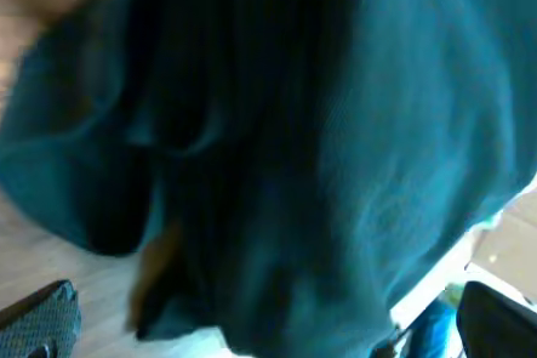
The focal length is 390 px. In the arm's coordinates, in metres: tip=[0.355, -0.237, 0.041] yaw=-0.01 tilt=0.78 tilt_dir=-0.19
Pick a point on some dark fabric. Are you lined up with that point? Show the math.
Dark fabric: pixel (312, 96)
Where the gripper would land if it went straight down: (157, 200)
Offset right in the image ≈ 0.028 m
Offset up in the image ≈ 0.039 m
Image right, in the arm's axes = (cos(yaw), sin(yaw)) = (cos(-0.01), sin(-0.01)) = (1.000, -0.010)
Image up, in the arm's axes = (-sin(yaw), cos(yaw)) = (0.010, 1.000)
Move = offset right × image right + offset up × image up = 0.028 × (1.000, -0.010) + 0.039 × (0.010, 1.000) = (0.028, 0.039) m
Target = tip + move = (0.355, -0.237) + (0.028, 0.039) = (0.383, -0.198) m
Distance to move = √(0.028² + 0.039²) = 0.048 m
Lined up (within 0.02 m)? 0.048 ≥ 0.02, so no
